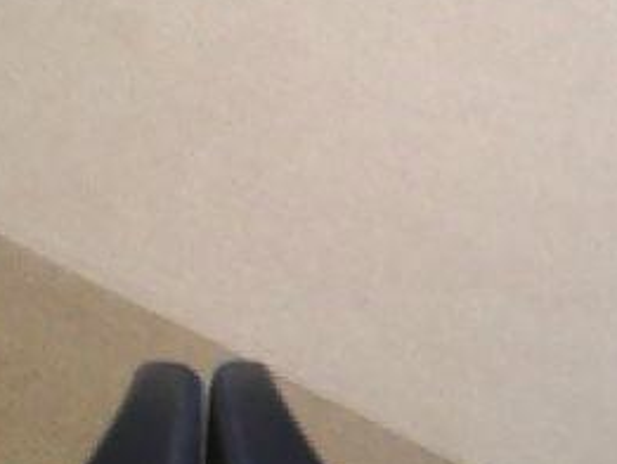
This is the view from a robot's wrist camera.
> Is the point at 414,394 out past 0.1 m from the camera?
Yes.
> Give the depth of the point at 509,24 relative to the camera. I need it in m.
0.355 m.
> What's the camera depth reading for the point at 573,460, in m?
0.304 m.
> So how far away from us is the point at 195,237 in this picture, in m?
0.318 m.
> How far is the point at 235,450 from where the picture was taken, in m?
0.100 m.
